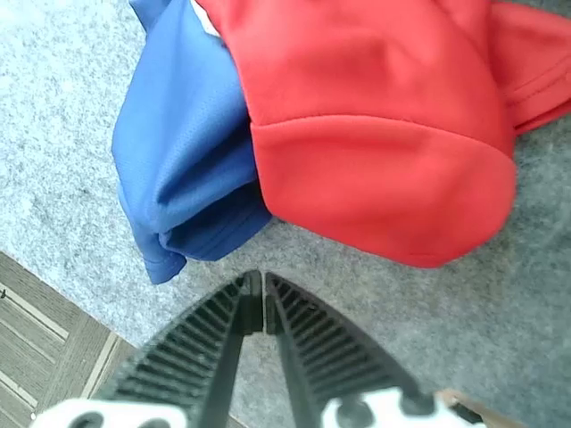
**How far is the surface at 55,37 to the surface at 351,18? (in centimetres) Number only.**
25.1

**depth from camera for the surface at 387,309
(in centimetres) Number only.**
23.3

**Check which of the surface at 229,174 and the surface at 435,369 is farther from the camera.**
surface at 435,369

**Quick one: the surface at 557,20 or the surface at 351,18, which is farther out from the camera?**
surface at 557,20

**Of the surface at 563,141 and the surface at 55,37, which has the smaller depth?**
surface at 563,141

